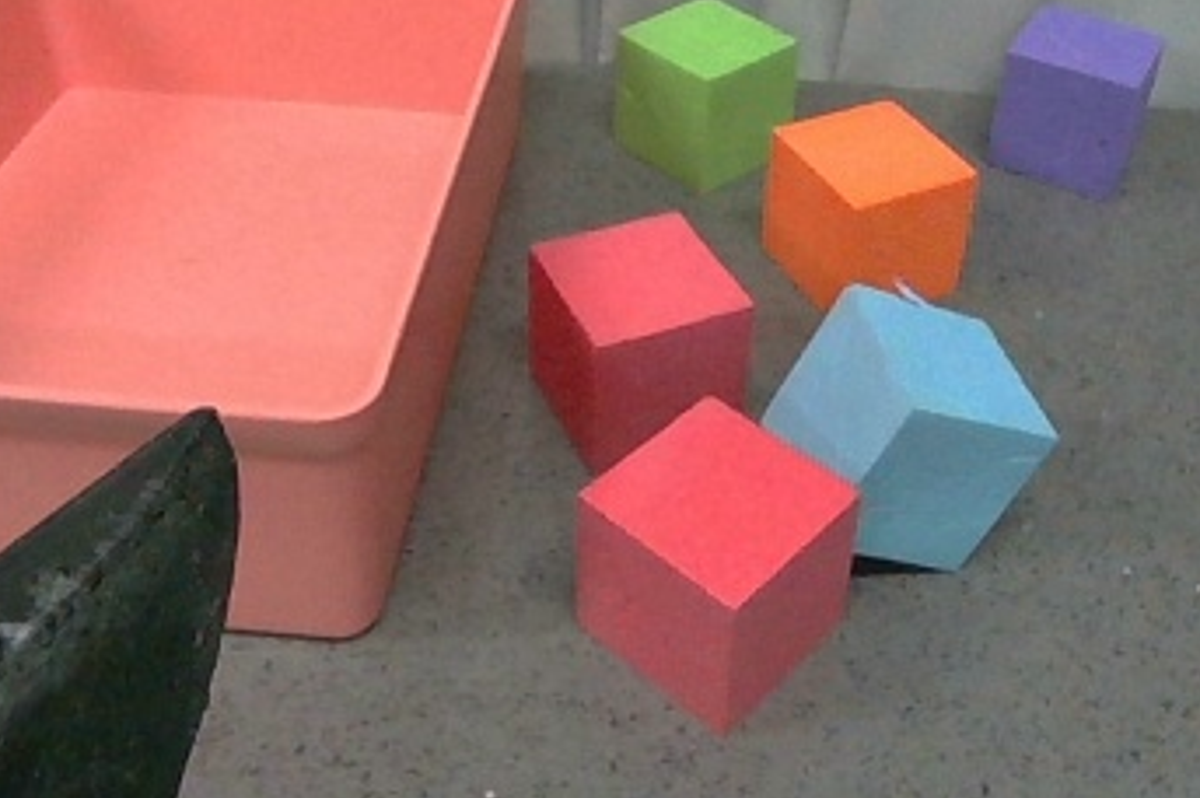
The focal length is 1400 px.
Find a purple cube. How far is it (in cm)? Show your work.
Pixel: (1082, 75)
Edge pixels: (1047, 180), (1095, 19)
Size in pixels = √((1095 - 1047)² + (180 - 19)²) = 168 px
True size ≈ 7.8 cm
Distance from the camera = focal length × true size / size in pixels = 1400 × 7.8 / 168 = 65.0 cm
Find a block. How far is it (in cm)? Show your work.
Pixel: (718, 530)
Edge pixels: (608, 470), (821, 640)
Size in pixels = √((821 - 608)² + (640 - 470)²) = 273 px
True size ≈ 8.4 cm
Distance from the camera = focal length × true size / size in pixels = 1400 × 8.4 / 273 = 43.1 cm
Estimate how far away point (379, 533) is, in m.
0.40
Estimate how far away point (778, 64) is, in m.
0.63
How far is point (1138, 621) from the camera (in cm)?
44.6
